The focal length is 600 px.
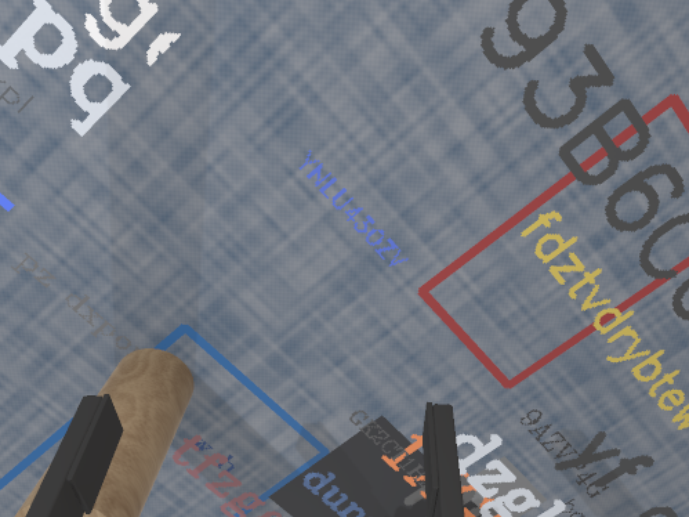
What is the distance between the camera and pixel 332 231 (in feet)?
0.559

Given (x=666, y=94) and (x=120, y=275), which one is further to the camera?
(x=120, y=275)

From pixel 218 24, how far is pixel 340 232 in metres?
0.062

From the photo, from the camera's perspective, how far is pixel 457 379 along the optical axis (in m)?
0.188

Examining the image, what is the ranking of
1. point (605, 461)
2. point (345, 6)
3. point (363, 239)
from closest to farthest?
1. point (345, 6)
2. point (363, 239)
3. point (605, 461)

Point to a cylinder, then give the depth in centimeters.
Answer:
[149,427], 15.8 centimeters

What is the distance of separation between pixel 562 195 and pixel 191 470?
14.8 centimetres

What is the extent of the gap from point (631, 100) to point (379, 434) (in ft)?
0.412

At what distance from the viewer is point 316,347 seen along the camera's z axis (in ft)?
0.607

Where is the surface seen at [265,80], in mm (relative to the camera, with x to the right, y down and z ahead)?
(-20, -45, 155)

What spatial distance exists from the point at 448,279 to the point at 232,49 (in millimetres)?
86

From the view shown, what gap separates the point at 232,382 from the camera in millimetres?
190

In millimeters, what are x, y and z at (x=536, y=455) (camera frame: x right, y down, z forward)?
(65, 66, 199)

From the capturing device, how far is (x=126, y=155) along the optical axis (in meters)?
0.164

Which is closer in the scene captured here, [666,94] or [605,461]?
[666,94]

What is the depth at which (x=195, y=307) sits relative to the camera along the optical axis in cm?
18.1

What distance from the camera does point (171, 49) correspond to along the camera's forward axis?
0.503 feet

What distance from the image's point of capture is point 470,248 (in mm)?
171
